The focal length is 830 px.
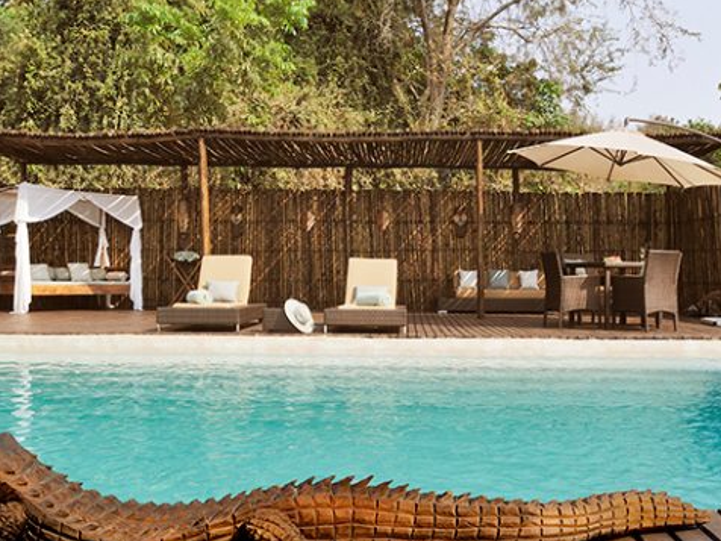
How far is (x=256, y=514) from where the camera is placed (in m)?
2.20

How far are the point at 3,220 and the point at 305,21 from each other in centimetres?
891

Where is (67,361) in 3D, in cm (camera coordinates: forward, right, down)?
(800, -288, 89)

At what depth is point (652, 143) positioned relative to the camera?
9722mm

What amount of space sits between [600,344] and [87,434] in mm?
5092

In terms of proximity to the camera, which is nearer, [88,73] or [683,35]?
[88,73]

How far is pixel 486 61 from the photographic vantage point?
69.4 ft

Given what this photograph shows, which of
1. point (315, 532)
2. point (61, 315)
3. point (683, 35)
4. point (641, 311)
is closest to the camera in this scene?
point (315, 532)

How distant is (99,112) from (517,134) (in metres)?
10.3

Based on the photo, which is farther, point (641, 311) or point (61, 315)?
point (61, 315)

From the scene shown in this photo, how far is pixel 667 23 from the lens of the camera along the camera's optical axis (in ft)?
70.1

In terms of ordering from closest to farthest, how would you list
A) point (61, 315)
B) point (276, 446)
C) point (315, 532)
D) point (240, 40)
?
point (315, 532) < point (276, 446) < point (61, 315) < point (240, 40)

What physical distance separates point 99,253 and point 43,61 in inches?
249

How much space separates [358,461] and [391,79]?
56.0 feet

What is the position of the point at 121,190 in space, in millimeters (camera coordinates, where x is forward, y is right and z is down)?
(13798, -4006, -1349)

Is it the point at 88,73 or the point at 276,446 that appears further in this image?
the point at 88,73

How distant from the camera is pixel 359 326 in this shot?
9877 mm

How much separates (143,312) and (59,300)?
2299mm

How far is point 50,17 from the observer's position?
18410 mm

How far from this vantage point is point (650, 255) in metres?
9.05

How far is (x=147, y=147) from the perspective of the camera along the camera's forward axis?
11.9m

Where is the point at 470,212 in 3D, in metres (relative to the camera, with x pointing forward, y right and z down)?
(13.83, 1.79, -0.94)

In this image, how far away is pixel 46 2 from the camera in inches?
741
